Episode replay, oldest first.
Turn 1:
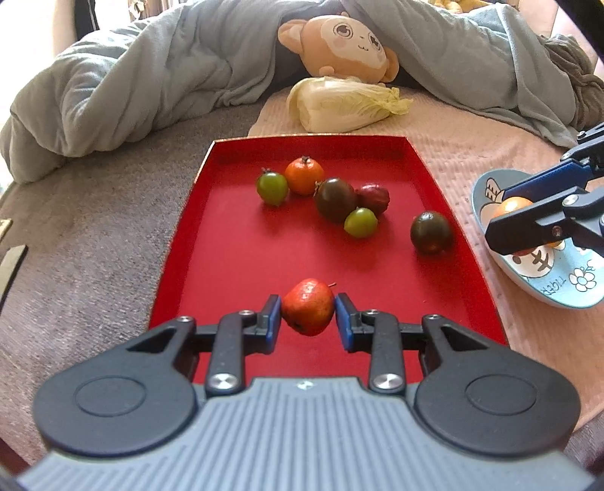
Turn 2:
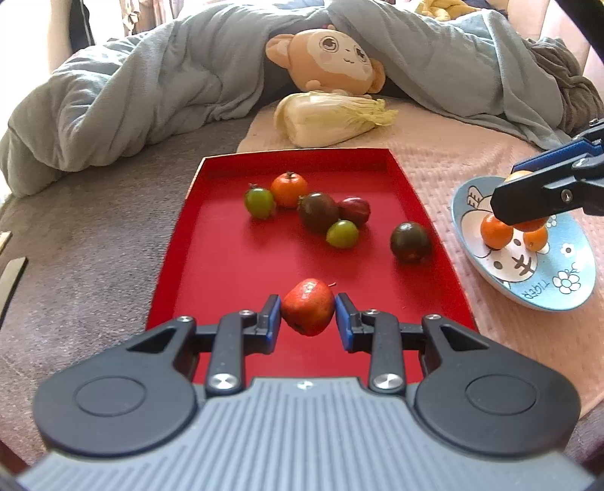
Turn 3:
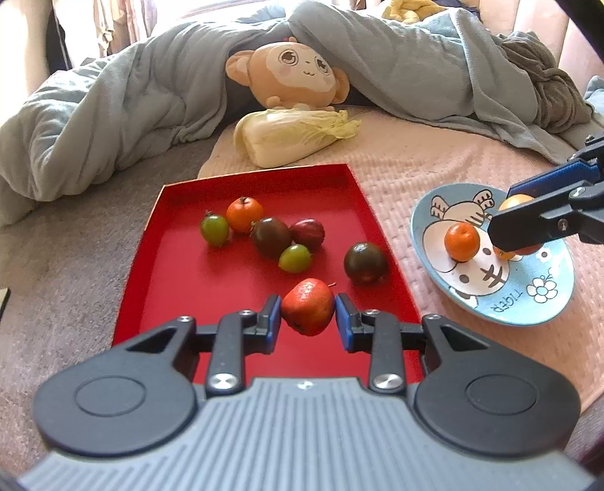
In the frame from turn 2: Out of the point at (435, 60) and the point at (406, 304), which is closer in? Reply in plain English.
Checking the point at (435, 60) against the point at (406, 304), the one with less depth is the point at (406, 304).
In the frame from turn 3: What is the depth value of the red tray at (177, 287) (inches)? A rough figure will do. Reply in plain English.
Seen from the camera, the red tray at (177, 287) lies at a depth of 10 inches.
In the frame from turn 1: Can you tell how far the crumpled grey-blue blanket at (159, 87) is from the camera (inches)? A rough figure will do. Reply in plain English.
The crumpled grey-blue blanket at (159, 87) has a depth from the camera of 15 inches.
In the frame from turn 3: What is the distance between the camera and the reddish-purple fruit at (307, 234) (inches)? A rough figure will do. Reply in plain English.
Seen from the camera, the reddish-purple fruit at (307, 234) lies at a depth of 10 inches.
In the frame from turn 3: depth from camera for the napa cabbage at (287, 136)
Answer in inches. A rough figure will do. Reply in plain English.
Relative to the camera, the napa cabbage at (287, 136) sits at a depth of 15 inches.
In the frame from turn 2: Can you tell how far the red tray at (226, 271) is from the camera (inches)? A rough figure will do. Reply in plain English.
The camera depth at the red tray at (226, 271) is 10 inches.
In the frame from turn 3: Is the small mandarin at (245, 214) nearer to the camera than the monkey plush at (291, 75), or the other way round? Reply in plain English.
Comparing the monkey plush at (291, 75) and the small mandarin at (245, 214), the smaller distance from the camera belongs to the small mandarin.
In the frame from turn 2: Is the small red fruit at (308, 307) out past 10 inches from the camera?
no
